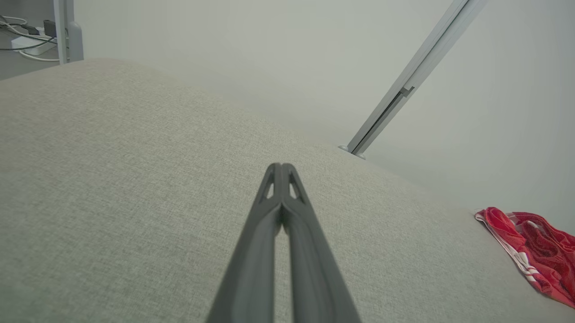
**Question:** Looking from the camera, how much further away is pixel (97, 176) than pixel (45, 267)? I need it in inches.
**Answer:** Pixel (97, 176) is 2.4 in farther back.

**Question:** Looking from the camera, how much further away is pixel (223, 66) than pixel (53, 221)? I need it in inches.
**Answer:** Pixel (223, 66) is 21.1 in farther back.

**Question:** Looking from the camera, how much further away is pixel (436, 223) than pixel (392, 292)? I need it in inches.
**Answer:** Pixel (436, 223) is 5.7 in farther back.

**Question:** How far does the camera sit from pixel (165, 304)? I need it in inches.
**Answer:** Estimated at 6.1 in.

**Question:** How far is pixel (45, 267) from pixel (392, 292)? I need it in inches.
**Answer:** roughly 11.9 in

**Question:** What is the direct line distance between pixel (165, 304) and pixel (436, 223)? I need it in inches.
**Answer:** Around 16.2 in, point to point.

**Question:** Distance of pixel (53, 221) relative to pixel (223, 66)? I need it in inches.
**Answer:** Close to 24.8 in.

